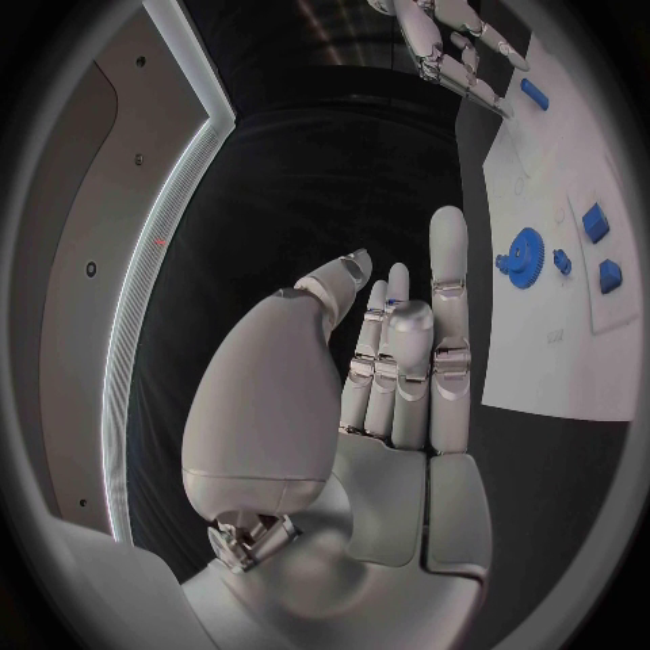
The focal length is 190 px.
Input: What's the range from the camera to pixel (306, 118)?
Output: 867 mm
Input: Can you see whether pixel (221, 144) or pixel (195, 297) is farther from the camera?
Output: Pixel (221, 144)
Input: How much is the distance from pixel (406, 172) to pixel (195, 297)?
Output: 1104 mm
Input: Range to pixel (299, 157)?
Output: 802 mm
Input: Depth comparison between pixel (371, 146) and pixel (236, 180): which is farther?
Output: Pixel (236, 180)
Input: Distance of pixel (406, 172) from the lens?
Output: 651 mm
